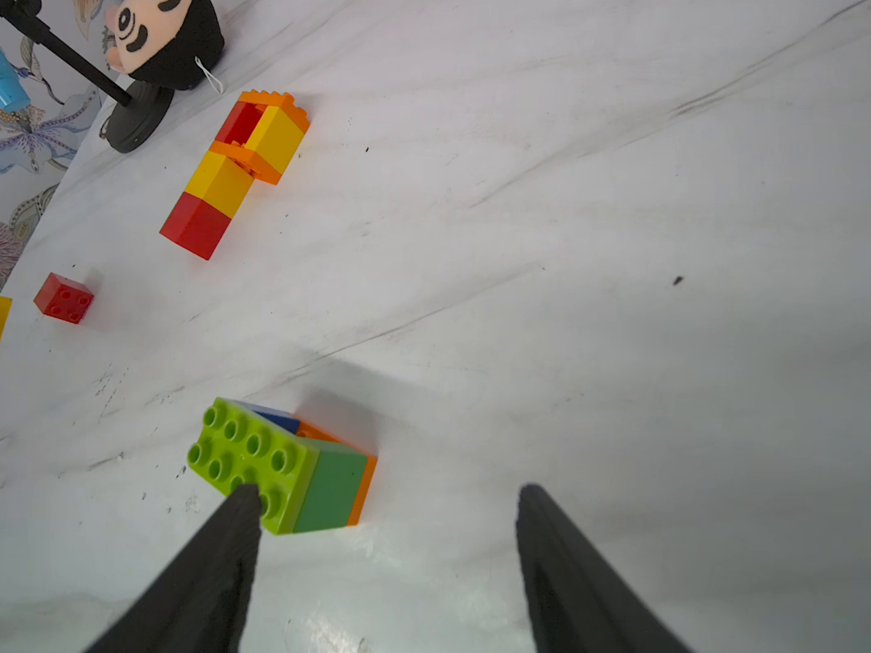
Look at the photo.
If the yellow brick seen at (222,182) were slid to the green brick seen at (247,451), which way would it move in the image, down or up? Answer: Down
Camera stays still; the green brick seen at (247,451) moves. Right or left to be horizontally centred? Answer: Right
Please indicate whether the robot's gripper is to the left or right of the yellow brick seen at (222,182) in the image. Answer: Right
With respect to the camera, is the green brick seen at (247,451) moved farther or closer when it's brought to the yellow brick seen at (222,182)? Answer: Farther
